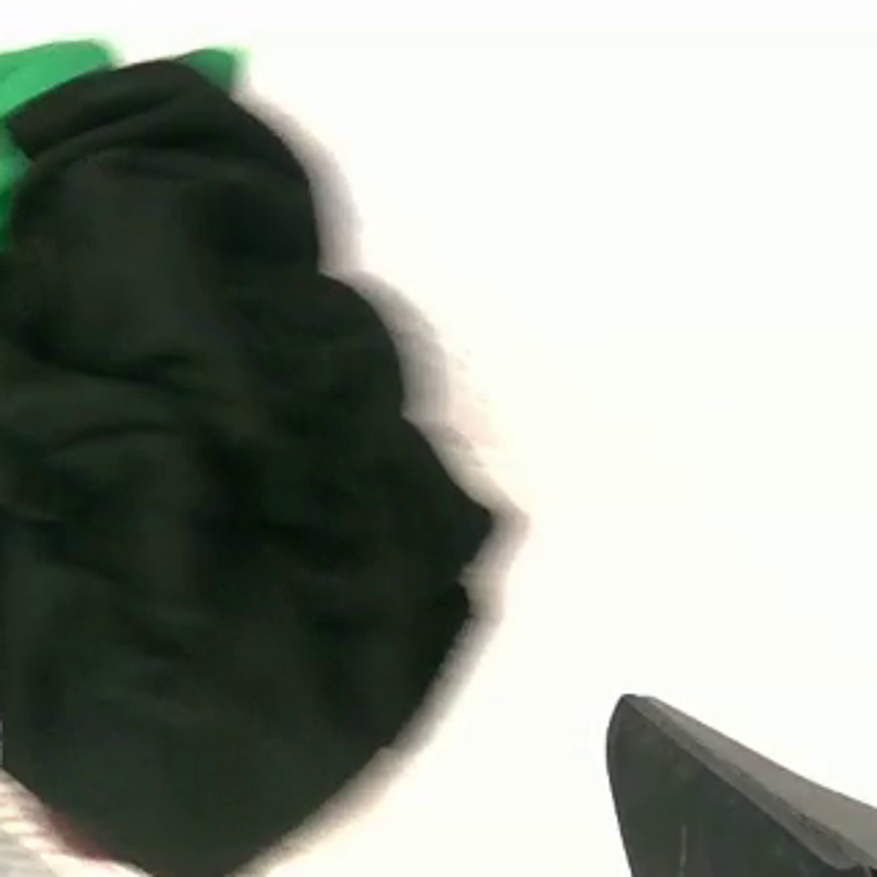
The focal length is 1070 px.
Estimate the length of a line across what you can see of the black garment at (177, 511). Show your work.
True span ≈ 21.1 cm
Edges: (14, 207), (331, 796)
Apparent span = √((331 − 14)² + (796 − 207)²) = 669 px
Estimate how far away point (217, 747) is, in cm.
31.8
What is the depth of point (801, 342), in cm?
41.1
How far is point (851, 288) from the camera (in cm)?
41.0
